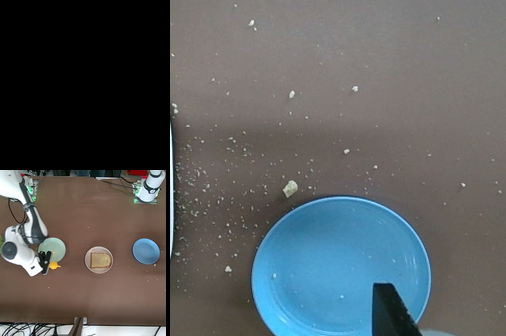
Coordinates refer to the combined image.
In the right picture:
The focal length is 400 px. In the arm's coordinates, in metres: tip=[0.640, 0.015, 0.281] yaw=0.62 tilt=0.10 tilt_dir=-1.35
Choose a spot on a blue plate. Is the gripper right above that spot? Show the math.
Blue plate: pixel (339, 276)
Spot straight below the gripper: (281, 148)
Gap right in the image ≈ 0.063 m
Gap up in the image ≈ -0.149 m
Image right, in the arm's axes = (cos(yaw), sin(yaw)) = (cos(0.62), sin(0.62)) = (0.814, 0.581)
Image up, in the arm's axes = (-sin(yaw), cos(yaw)) = (-0.581, 0.814)
Move = gap right * image right + gap up * image up = 0.063 * (0.814, 0.581) + (-0.149) * (-0.581, 0.814) = (0.138, -0.085) m
New position = tip + move = (0.640, 0.015) + (0.138, -0.085) = (0.778, -0.070) m
Length of the move = sqrt(0.138^2 + (-0.085)^2) = 0.162 m
Lined up (within 0.02 m)? 0.162 >= 0.02, so no
